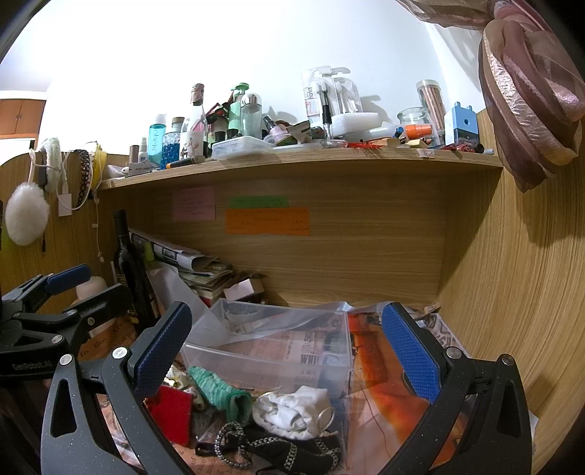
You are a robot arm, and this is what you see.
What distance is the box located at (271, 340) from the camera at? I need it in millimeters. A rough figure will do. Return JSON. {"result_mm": 425}
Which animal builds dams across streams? The beaver
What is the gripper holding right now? Nothing
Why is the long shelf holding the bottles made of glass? The shelf isn't glass; it looks like wood.
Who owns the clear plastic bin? I can't tell from the photo who owns the bin.
